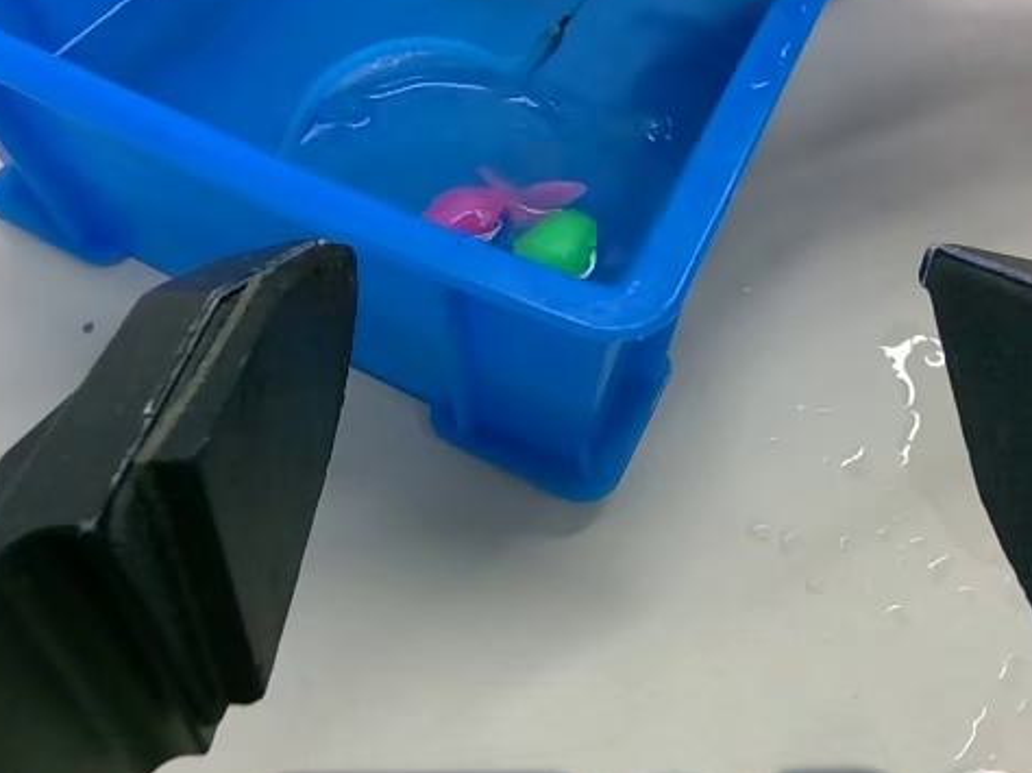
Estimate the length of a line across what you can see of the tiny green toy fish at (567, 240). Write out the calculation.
True size ≈ 1.8 cm
Endpoints: (533, 227), (596, 251)
Apparent size = √((596 - 533)² + (251 - 227)²) = 67 px
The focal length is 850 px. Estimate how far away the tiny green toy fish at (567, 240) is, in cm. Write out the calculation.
Distance = focal length × true size / apparent size = 850 × 1.8 / 67 = 22.8 cm
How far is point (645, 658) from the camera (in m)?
0.181
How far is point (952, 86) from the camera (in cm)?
29.7
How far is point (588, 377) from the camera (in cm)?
16.6
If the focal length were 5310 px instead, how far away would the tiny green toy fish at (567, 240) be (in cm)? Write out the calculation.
Distance = focal length × true size / apparent size = 5310 × 1.8 / 67 = 142.7 cm
